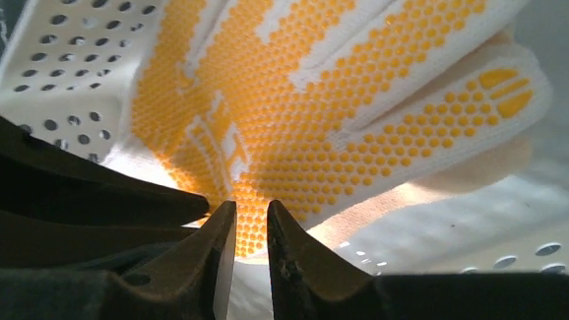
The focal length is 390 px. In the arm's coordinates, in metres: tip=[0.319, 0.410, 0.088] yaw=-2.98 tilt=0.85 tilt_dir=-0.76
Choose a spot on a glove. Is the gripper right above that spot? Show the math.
Glove: at (320, 74)
Going straight down, the gripper lands at: (266, 201)
Error right in the image ≈ 0.017 m
Error up in the image ≈ 0.051 m
Image right, in the arm's axes = (cos(yaw), sin(yaw)) = (cos(-2.98), sin(-2.98)) = (-0.987, -0.161)
Image up, in the arm's axes = (-sin(yaw), cos(yaw)) = (0.161, -0.987)
Move = error right * image right + error up * image up = 0.017 * (-0.987, -0.161) + 0.051 * (0.161, -0.987) = (-0.009, -0.053) m
Goal = tip + move = (0.319, 0.410) + (-0.009, -0.053) = (0.310, 0.357) m
Length of the move = sqrt((-0.009)^2 + (-0.053)^2) = 0.054 m
Lined up (within 0.02 m)? 0.054 >= 0.02, so no
